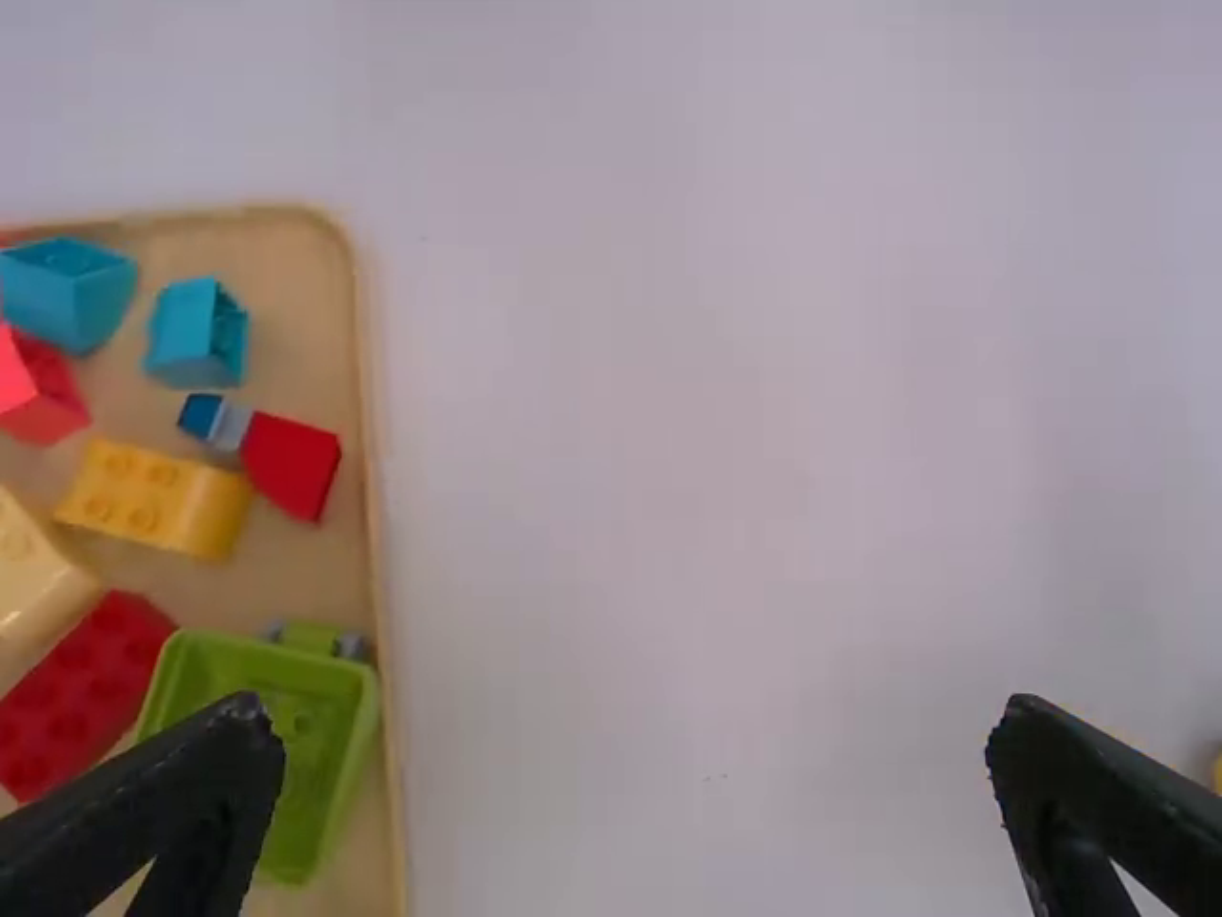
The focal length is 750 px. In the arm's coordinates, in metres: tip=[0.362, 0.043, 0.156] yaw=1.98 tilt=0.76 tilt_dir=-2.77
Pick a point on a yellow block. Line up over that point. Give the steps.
Yellow block: pixel (142, 495)
Where the gripper would land: (615, 712)
Error right in the image ≈ -0.167 m
Error up in the image ≈ 0.074 m
Image right, in the arm's axes = (cos(yaw), sin(yaw)) = (cos(1.98), sin(1.98)) = (-0.398, 0.917)
Image up, in the arm's axes = (-sin(yaw), cos(yaw)) = (-0.917, -0.398)
Move = error right × image right + error up × image up = -0.167 × (-0.398, 0.917) + 0.074 × (-0.917, -0.398) = (-0.001, -0.183) m
New position = tip + move = (0.362, 0.043) + (-0.001, -0.183) = (0.361, -0.140) m
Length of the move = √((-0.001)² + (-0.183)²) = 0.183 m
Lined up before moving (within 0.02 m)? 0.183 ≥ 0.02, so no
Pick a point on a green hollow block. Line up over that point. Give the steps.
Green hollow block: pixel (319, 698)
Where the gripper would land: (615, 712)
Error right in the image ≈ -0.099 m
Error up in the image ≈ 0.006 m
Image right, in the arm's axes = (cos(yaw), sin(yaw)) = (cos(1.98), sin(1.98)) = (-0.398, 0.917)
Image up, in the arm's axes = (-sin(yaw), cos(yaw)) = (-0.917, -0.398)
Move = error right × image right + error up × image up = -0.099 × (-0.398, 0.917) + 0.006 × (-0.917, -0.398) = (0.034, -0.093) m
New position = tip + move = (0.362, 0.043) + (0.034, -0.093) = (0.396, -0.050) m
Length of the move = √(0.034² + (-0.093)²) = 0.099 m
Lined up before moving (within 0.02 m)? 0.099 ≥ 0.02, so no
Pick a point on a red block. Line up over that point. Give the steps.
Red block: pixel (65, 715)
Where the gripper would land: (615, 712)
Error right in the image ≈ -0.183 m
Error up in the image ≈ 0.001 m
Image right, in the arm's axes = (cos(yaw), sin(yaw)) = (cos(1.98), sin(1.98)) = (-0.398, 0.917)
Image up, in the arm's axes = (-sin(yaw), cos(yaw)) = (-0.917, -0.398)
Move = error right × image right + error up × image up = -0.183 × (-0.398, 0.917) + 0.001 × (-0.917, -0.398) = (0.072, -0.168) m
New position = tip + move = (0.362, 0.043) + (0.072, -0.168) = (0.434, -0.125) m
Length of the move = √(0.072² + (-0.168)²) = 0.183 m
Lined up before moving (within 0.02 m)? 0.183 ≥ 0.02, so no
